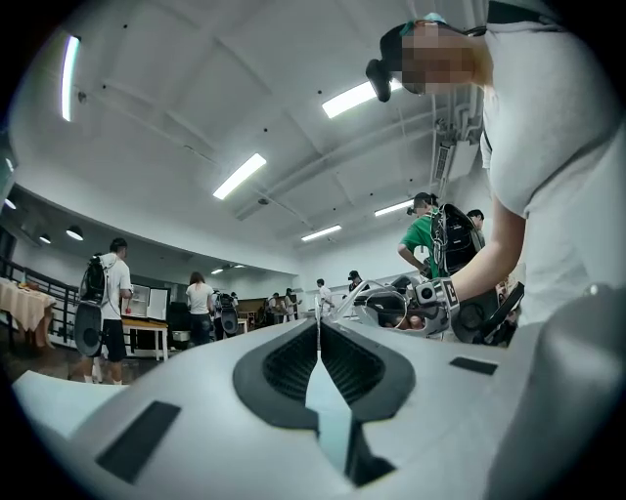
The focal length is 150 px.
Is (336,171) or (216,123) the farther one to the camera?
(336,171)

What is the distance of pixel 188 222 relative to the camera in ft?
8.51

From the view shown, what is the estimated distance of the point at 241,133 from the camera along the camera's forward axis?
1.99m

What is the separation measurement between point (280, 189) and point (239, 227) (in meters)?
1.56

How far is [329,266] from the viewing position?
4993 mm

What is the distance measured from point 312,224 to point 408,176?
3.00 metres

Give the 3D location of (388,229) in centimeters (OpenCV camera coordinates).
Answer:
(228.4, -56.9, 432.5)

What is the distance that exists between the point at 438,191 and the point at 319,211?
341.0 cm

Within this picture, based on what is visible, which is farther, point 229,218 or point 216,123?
point 229,218

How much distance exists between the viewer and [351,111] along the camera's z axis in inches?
73.85

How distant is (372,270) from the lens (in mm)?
4289

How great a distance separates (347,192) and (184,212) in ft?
12.57

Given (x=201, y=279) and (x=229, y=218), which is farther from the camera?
(x=229, y=218)

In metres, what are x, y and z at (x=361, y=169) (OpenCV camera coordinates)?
(1.002, -1.712, 2.949)

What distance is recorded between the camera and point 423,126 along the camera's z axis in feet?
6.09

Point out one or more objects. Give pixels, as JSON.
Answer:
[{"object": "glasses", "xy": [370, 292]}]

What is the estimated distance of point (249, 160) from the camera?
67.33 inches

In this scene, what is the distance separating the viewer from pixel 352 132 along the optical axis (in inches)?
87.73
